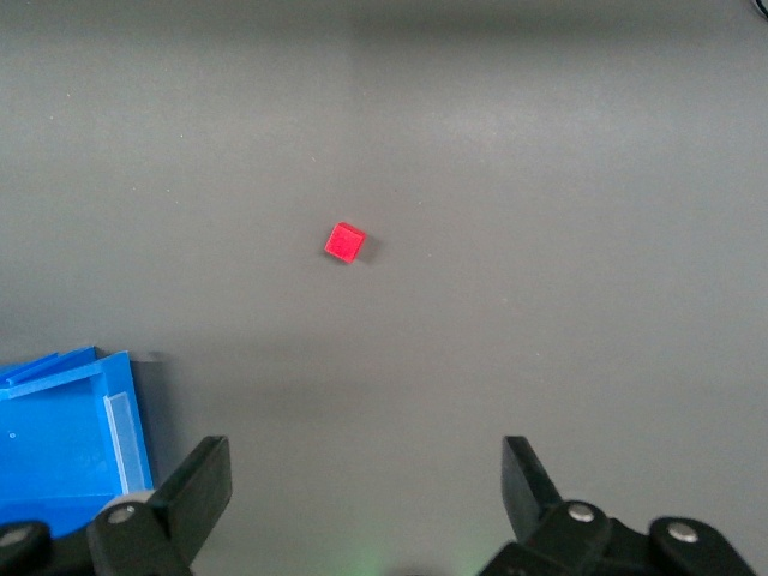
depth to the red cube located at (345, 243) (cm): 57.0
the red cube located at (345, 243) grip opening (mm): 38
